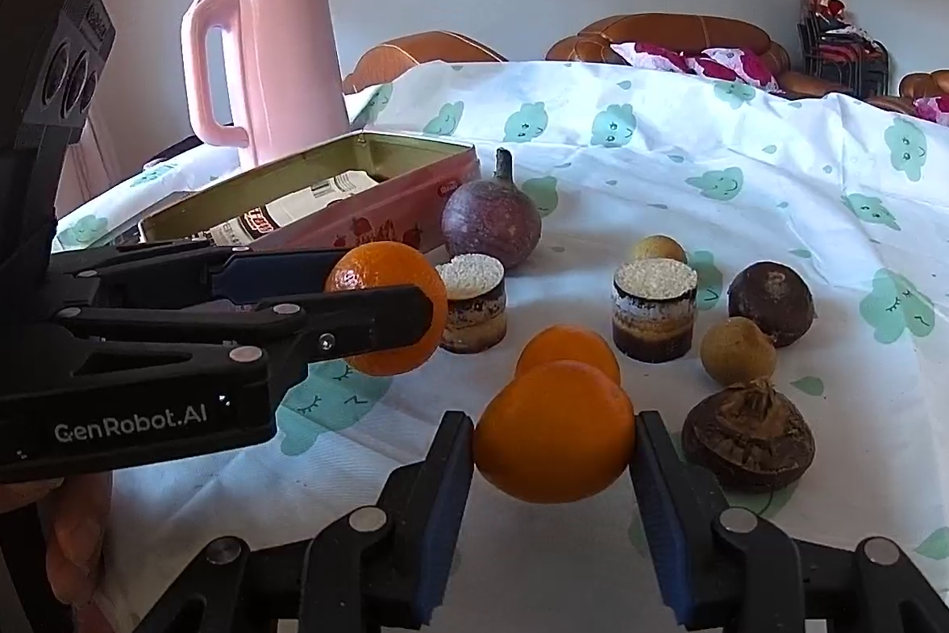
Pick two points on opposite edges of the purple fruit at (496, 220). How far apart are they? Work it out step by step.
Actual size ≈ 4.7 cm
Edge pixels: (462, 186), (529, 254)
Size in the image = √((529 − 462)² + (254 − 186)²) = 95 px
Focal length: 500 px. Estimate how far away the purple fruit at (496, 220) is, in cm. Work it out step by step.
Distance = focal length × actual size ÷ size in the image = 500 × 4.7 ÷ 95 = 24.7 cm
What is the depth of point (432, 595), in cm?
6.8
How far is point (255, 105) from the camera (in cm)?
42.3
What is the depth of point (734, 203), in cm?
32.4
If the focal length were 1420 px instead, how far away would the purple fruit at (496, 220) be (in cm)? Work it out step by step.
Distance = focal length × actual size ÷ size in the image = 1420 × 4.7 ÷ 95 = 70.3 cm
